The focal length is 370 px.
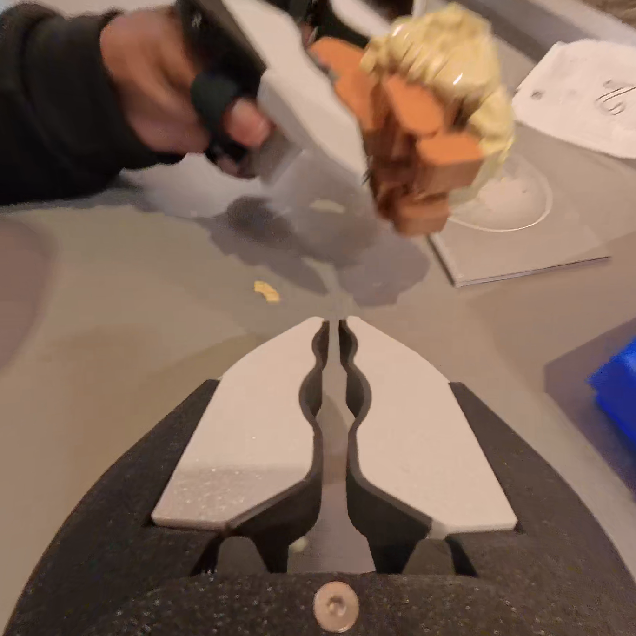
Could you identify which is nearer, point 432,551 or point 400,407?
point 432,551

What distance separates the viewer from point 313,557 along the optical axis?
6.29 inches

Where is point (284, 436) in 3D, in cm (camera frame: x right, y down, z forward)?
(-0.7, 2.6, 7.8)

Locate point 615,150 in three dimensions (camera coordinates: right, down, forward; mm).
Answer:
(271, -148, 339)

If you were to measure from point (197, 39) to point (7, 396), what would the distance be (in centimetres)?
20.1

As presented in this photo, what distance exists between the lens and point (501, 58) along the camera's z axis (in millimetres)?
454

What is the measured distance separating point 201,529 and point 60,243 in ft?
0.92

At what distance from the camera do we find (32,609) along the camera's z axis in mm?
51

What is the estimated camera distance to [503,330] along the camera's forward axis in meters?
0.23

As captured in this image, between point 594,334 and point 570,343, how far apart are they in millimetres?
19

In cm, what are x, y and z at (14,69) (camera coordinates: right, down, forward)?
(-17.3, -14.1, 23.9)

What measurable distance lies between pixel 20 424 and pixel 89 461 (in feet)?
0.15

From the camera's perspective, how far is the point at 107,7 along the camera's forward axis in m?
0.51

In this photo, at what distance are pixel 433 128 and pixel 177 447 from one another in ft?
0.47

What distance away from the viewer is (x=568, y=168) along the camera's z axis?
0.33 metres

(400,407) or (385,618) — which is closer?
(385,618)

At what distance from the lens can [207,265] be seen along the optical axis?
0.866 ft

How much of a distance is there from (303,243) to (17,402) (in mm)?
194

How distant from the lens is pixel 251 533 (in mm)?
63

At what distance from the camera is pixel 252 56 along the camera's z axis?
16.0 cm
